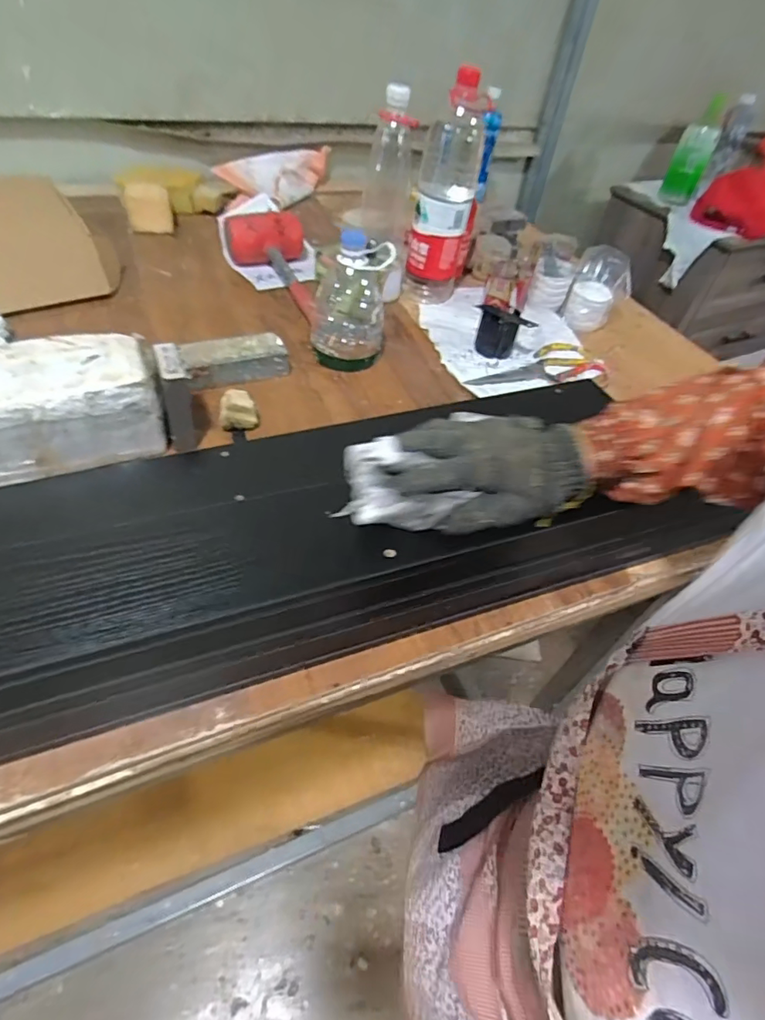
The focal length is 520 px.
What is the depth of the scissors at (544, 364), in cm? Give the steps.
Edge pixels: (466, 380), (603, 375)
True size across the line of sight ≈ 21.2 cm
Size in the image = sqrt((603 - 466)^2 + (380 - 375)^2) = 137 px
Distance = focal length * true size / size in the image = 520 * 21.2 / 137 = 80.5 cm
